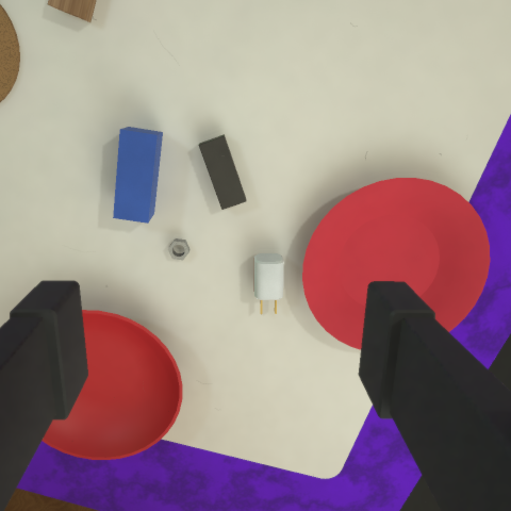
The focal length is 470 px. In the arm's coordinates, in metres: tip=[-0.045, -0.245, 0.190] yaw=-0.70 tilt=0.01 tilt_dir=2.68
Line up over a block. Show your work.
Block: pixel (223, 171)
Going straight down, the gripper lands at: (228, 168)
Error right in the image ≈ -0.004 m
Error up in the image ≈ -0.002 m
Image right, in the arm's axes = (cos(yaw), sin(yaw)) = (cos(-0.70), sin(-0.70)) = (0.765, -0.644)
Image up, in the arm's axes = (-sin(yaw), cos(yaw)) = (0.644, 0.765)
Move = error right * image right + error up * image up = -0.004 * (0.765, -0.644) + (-0.002) * (0.644, 0.765) = (-0.004, 0.001) m
New position = tip + move = (-0.045, -0.245) + (-0.004, 0.001) = (-0.049, -0.244) m
Distance to move = sqrt((-0.004)^2 + 0.001^2) = 0.004 m
Lined up before moving (within 0.02 m)? 0.004 < 0.02, so yes
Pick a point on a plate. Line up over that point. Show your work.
Plate: pixel (395, 247)
Going straight down, the gripper lands at: (228, 168)
Error right in the image ≈ 0.145 m
Error up in the image ≈ -0.069 m
Image right, in the arm's axes = (cos(yaw), sin(yaw)) = (cos(-0.70), sin(-0.70)) = (0.765, -0.644)
Image up, in the arm's axes = (-sin(yaw), cos(yaw)) = (0.644, 0.765)
Move = error right * image right + error up * image up = 0.145 * (0.765, -0.644) + (-0.069) * (0.644, 0.765) = (0.066, -0.146) m
New position = tip + move = (-0.045, -0.245) + (0.066, -0.146) = (0.021, -0.391) m
Distance to move = sqrt(0.066^2 + (-0.146)^2) = 0.160 m
Lined up before moving (within 0.02 m)? 0.160 >= 0.02, so no
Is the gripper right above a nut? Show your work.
Nut: pixel (175, 253)
Going straight down, the gripper lands at: (228, 168)
Error right in the image ≈ -0.045 m
Error up in the image ≈ -0.075 m
Image right, in the arm's axes = (cos(yaw), sin(yaw)) = (cos(-0.70), sin(-0.70)) = (0.765, -0.644)
Image up, in the arm's axes = (-sin(yaw), cos(yaw)) = (0.644, 0.765)
Move = error right * image right + error up * image up = -0.045 * (0.765, -0.644) + (-0.075) * (0.644, 0.765) = (-0.083, -0.028) m
New position = tip + move = (-0.045, -0.245) + (-0.083, -0.028) = (-0.128, -0.273) m
Distance to move = sqrt((-0.083)^2 + (-0.028)^2) = 0.088 m
Lined up (within 0.02 m)? 0.088 >= 0.02, so no
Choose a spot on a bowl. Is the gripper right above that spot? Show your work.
Bowl: pixel (119, 392)
Going straight down, the gripper lands at: (228, 168)
Error right in the image ≈ -0.103 m
Error up in the image ≈ -0.215 m
Image right, in the arm's axes = (cos(yaw), sin(yaw)) = (cos(-0.70), sin(-0.70)) = (0.765, -0.644)
Image up, in the arm's axes = (-sin(yaw), cos(yaw)) = (0.644, 0.765)
Move = error right * image right + error up * image up = -0.103 * (0.765, -0.644) + (-0.215) * (0.644, 0.765) = (-0.217, -0.098) m
New position = tip + move = (-0.045, -0.245) + (-0.217, -0.098) = (-0.262, -0.343) m
Distance to move = sqrt((-0.217)^2 + (-0.098)^2) = 0.238 m
Lined up (within 0.02 m)? 0.238 >= 0.02, so no
